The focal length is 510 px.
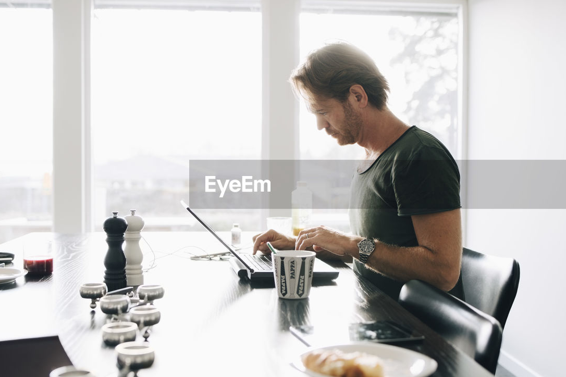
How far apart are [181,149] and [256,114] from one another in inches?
21.7

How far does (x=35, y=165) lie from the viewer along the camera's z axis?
335cm

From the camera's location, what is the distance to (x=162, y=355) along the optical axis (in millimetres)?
787

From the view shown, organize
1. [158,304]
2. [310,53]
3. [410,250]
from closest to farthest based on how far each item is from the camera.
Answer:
[158,304] < [410,250] < [310,53]

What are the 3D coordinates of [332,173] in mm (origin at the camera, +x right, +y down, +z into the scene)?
(339, -105, 3476)

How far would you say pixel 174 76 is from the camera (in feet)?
11.2

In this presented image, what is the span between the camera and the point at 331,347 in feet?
2.46

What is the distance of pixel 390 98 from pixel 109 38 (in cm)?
236

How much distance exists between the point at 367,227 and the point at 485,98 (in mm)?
2024

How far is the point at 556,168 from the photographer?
2.43 m

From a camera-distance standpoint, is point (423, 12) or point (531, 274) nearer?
point (531, 274)

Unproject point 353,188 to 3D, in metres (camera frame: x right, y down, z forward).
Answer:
(0.24, 0.00, 1.76)

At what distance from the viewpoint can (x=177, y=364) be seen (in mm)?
750

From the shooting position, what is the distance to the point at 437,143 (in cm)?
144

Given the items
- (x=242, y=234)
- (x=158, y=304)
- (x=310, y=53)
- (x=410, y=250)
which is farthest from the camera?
(x=242, y=234)

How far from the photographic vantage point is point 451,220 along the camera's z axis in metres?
1.32

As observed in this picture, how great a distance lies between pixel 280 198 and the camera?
3376 millimetres

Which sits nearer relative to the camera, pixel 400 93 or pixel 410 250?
pixel 410 250

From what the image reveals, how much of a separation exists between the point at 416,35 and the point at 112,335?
10.4 ft

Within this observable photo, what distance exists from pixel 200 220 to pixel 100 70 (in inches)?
91.1

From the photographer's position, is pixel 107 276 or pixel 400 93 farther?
pixel 400 93

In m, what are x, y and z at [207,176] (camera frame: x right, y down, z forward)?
(-0.51, -0.08, 3.45)

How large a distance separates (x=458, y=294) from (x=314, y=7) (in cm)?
254
